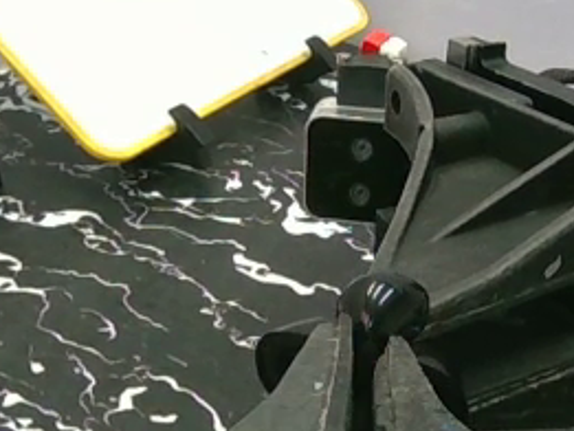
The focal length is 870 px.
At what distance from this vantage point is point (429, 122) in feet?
0.767

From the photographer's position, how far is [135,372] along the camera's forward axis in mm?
399

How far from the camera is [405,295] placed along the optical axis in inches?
6.08

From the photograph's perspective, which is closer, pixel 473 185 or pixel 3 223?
pixel 473 185

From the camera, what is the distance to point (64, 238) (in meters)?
0.486

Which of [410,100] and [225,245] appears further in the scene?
[225,245]

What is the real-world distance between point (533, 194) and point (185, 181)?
353mm

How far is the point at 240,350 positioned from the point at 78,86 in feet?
0.655

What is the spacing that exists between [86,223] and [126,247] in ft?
0.114

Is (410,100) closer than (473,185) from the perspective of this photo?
No

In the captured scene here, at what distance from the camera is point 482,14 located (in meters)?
0.684

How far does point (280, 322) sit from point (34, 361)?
0.380ft

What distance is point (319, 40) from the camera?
63.2cm

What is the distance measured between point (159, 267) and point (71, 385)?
9.3cm

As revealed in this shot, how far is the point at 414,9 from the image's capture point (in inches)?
28.44

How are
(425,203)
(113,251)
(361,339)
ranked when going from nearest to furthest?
(361,339) → (425,203) → (113,251)

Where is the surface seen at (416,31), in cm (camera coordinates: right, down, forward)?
(11.1, -15.5, 73.1)

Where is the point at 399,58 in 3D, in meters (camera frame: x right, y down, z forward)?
(0.043, -0.059, 0.327)

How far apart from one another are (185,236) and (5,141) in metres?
0.159

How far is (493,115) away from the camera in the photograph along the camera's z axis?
23.6 cm

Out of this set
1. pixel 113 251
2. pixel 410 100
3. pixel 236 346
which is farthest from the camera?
pixel 113 251

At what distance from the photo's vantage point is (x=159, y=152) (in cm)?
56.6

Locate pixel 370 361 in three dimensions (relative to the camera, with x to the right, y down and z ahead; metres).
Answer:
(0.014, 0.025, 0.145)
